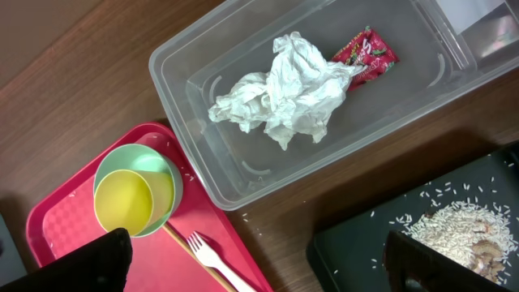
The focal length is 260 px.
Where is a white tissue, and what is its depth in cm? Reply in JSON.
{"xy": [289, 97], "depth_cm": 30.5}
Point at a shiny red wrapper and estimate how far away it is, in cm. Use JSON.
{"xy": [368, 52], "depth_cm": 30.7}
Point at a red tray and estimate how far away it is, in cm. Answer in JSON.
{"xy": [63, 227], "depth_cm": 40.8}
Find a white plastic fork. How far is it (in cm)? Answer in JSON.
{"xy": [208, 256], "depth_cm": 35.5}
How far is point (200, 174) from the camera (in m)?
0.259
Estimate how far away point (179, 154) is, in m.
0.370
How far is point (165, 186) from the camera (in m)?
0.315
